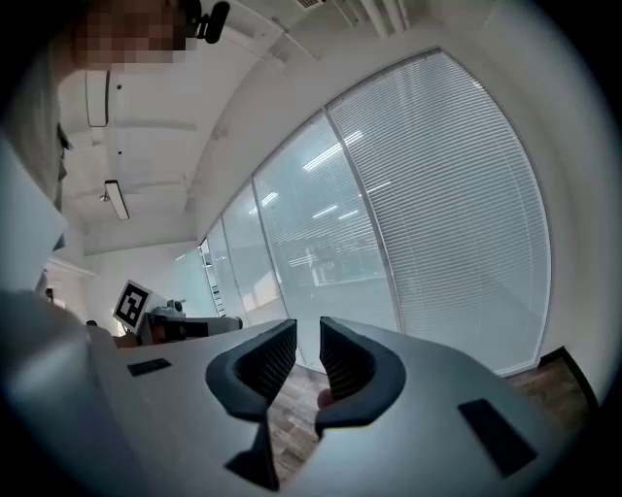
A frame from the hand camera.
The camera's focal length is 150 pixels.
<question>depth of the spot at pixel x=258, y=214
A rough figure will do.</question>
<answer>1.6 metres</answer>
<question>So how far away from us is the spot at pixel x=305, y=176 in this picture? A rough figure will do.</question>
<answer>1.2 metres</answer>
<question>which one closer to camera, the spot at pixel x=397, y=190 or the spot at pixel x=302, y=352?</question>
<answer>The spot at pixel x=397, y=190</answer>
